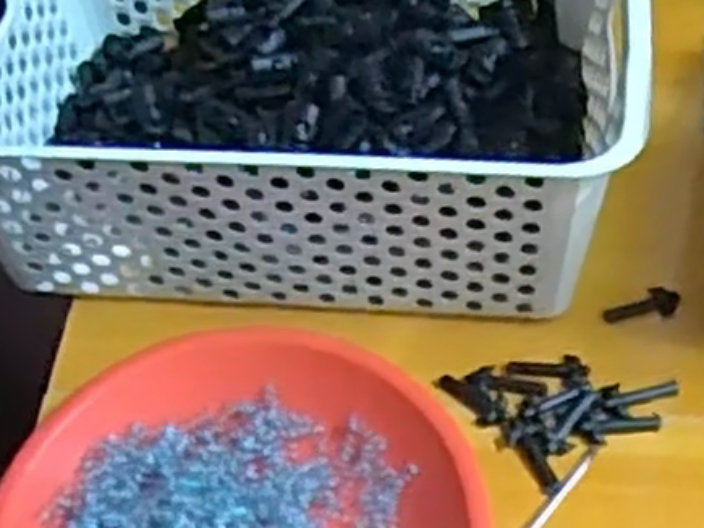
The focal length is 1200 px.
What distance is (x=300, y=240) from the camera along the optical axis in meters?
0.515

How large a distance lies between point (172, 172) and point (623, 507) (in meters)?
0.229

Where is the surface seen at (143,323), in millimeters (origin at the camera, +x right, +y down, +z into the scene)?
(-98, 28, 565)

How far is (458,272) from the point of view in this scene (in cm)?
52.3

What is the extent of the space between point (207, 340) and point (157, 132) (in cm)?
13.7

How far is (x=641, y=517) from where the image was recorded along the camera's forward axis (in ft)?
1.565

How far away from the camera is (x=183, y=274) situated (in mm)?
551

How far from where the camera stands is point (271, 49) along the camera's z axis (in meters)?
0.608

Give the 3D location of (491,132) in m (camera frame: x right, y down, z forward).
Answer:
(0.067, -0.063, 0.579)

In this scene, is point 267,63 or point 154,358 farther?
point 267,63

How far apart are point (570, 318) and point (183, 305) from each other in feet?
0.594

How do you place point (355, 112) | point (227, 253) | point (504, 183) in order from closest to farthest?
point (504, 183)
point (227, 253)
point (355, 112)

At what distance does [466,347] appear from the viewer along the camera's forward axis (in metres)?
0.541

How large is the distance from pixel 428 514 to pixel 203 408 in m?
0.111

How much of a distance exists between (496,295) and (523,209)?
0.061 m

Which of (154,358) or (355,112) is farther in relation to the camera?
(355,112)

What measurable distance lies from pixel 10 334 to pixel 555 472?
1.144 feet

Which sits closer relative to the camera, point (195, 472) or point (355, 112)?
point (195, 472)

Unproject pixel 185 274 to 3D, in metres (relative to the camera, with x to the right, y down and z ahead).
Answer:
(-0.076, 0.005, 0.551)

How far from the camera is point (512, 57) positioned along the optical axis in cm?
60.8

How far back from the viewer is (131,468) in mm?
490

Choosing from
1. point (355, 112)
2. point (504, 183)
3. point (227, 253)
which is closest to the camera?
point (504, 183)

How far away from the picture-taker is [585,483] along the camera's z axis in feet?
1.608
